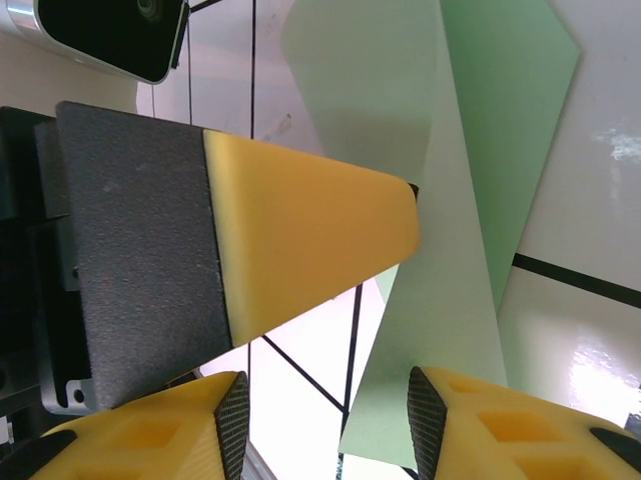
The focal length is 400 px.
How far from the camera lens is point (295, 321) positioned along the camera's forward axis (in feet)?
0.710

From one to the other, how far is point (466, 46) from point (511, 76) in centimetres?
1.8

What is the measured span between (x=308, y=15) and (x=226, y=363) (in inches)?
9.74

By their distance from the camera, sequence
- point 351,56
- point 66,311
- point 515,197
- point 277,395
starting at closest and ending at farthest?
point 66,311, point 515,197, point 351,56, point 277,395

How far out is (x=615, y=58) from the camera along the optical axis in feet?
0.292

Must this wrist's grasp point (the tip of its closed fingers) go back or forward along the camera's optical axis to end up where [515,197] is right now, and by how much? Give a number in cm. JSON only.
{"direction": "forward", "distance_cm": 1.8}

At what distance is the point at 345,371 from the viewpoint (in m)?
0.187

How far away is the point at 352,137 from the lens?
16.2 centimetres

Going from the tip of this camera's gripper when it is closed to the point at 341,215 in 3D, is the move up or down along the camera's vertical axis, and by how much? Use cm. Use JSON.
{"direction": "up", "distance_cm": 3.9}

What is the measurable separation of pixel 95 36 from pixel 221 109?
15.9cm

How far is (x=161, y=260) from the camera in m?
0.063

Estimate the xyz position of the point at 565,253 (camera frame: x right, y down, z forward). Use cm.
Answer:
(6.4, 0.2, 10.3)

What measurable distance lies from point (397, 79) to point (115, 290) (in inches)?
4.60

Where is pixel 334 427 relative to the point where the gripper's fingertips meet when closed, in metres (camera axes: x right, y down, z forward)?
(0.005, 0.059, 0.107)

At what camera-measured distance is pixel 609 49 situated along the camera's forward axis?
0.294 ft

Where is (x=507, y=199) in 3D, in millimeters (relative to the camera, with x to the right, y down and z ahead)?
(54, -13, 113)

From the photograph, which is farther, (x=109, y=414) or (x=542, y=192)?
(x=542, y=192)

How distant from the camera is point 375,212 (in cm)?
7.5

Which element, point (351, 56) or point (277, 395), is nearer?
point (351, 56)

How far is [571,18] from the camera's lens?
0.310 ft

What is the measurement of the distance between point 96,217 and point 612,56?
4.44 inches

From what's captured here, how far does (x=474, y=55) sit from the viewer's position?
11.5 cm

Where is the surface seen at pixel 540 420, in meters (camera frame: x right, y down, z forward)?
(0.038, 0.030, 0.067)

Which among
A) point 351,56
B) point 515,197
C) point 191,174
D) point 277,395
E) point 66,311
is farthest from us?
point 277,395

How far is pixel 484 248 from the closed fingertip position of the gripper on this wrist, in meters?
0.065

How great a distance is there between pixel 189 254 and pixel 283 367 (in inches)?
7.43

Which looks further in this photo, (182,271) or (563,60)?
(563,60)
